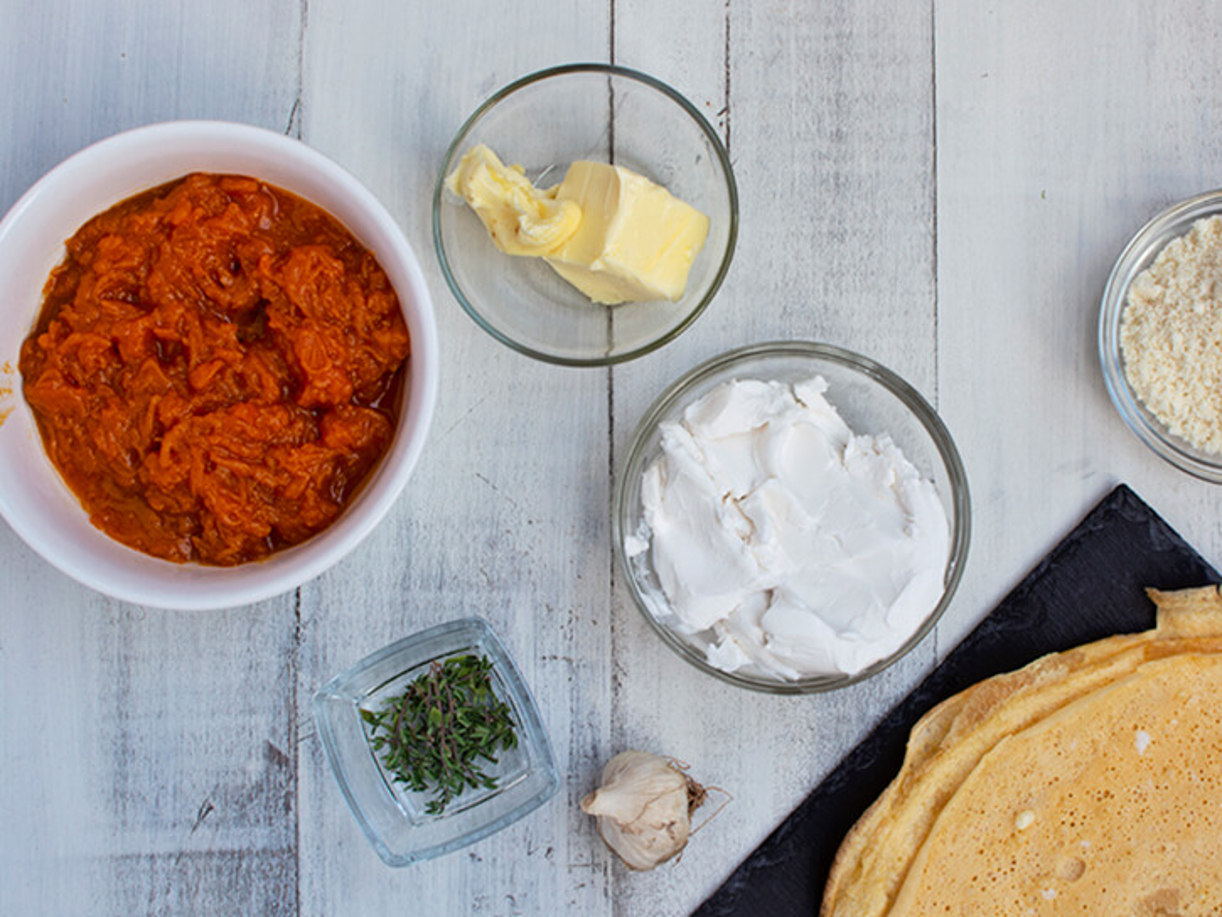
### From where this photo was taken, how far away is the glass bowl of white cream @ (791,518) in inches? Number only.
20.1

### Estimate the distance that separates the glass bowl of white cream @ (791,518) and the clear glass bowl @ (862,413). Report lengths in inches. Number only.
2.6

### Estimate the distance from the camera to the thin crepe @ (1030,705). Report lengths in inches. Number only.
21.3

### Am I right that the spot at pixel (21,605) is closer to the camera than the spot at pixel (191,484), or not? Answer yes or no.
No.

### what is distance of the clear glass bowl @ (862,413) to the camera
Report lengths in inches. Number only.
21.6

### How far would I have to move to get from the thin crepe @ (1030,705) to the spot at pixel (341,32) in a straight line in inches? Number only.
15.5

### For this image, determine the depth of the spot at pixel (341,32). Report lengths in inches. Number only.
21.6

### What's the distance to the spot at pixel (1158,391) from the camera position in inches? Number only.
21.5

